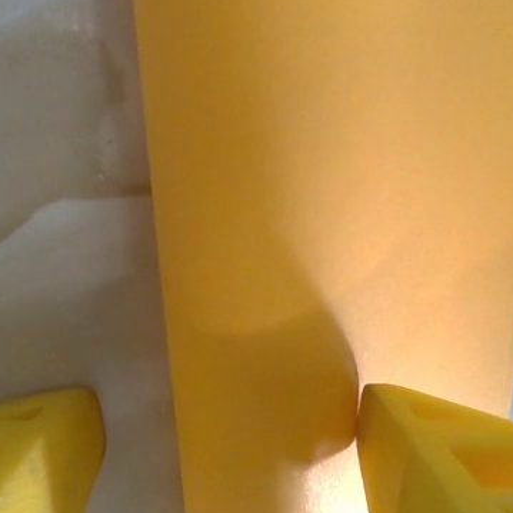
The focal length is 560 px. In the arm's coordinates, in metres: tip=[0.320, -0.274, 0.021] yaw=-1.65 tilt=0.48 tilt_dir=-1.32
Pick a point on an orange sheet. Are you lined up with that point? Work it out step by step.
Orange sheet: at (357, 22)
Going straight down, the gripper lands at: (213, 396)
Gap right in the picture ≈ 0.024 m
Gap up in the picture ≈ 0.062 m
Picture right, in the arm's axes = (cos(yaw), sin(yaw)) = (cos(-1.65), sin(-1.65)) = (-0.079, -0.997)
Picture up, in the arm's axes = (-sin(yaw), cos(yaw)) = (0.997, -0.079)
Move = gap right × picture right + gap up × picture up = 0.024 × (-0.079, -0.997) + 0.062 × (0.997, -0.079) = (0.060, -0.029) m
New position = tip + move = (0.320, -0.274) + (0.060, -0.029) = (0.380, -0.303) m
Distance to move = √(0.060² + (-0.029)²) = 0.067 m
Lined up (within 0.02 m)? 0.067 ≥ 0.02, so no
